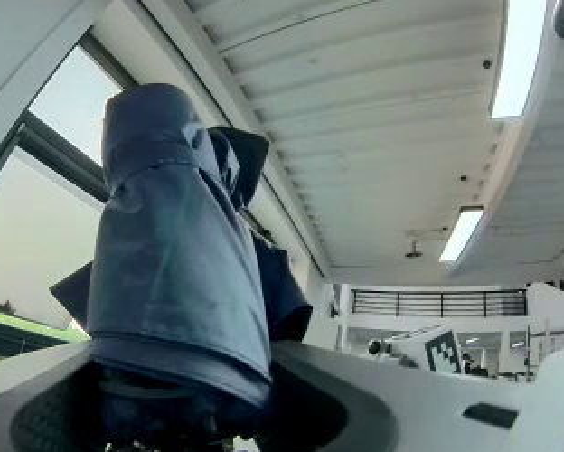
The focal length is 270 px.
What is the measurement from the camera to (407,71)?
1.617m

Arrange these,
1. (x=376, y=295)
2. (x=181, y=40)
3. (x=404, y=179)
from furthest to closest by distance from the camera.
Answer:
(x=376, y=295), (x=404, y=179), (x=181, y=40)

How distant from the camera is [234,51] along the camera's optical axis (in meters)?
1.511

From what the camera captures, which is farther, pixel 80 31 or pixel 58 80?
pixel 58 80

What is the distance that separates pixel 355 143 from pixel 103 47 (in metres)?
1.932

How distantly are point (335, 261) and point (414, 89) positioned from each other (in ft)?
11.318

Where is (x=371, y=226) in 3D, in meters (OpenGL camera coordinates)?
(1.111, -0.015, -3.577)

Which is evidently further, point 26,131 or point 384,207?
point 384,207

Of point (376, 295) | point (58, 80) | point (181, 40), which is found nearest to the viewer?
point (58, 80)

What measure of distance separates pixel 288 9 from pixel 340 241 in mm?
3180

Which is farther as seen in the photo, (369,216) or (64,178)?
(369,216)

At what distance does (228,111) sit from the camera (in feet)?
5.605

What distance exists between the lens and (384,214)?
3274 millimetres

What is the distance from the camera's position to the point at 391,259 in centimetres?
451.3

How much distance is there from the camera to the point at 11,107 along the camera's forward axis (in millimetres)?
492

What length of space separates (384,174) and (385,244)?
1692mm

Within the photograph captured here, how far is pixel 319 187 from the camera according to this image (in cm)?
288.2

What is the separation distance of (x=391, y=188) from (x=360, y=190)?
297mm

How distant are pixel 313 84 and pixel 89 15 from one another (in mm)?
1390

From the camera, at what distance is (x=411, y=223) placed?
338.6cm

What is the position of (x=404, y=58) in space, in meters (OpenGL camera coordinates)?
(0.788, 0.953, -1.541)

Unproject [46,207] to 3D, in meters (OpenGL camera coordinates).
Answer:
(-1.025, 0.077, -0.901)

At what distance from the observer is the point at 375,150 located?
232.2 cm
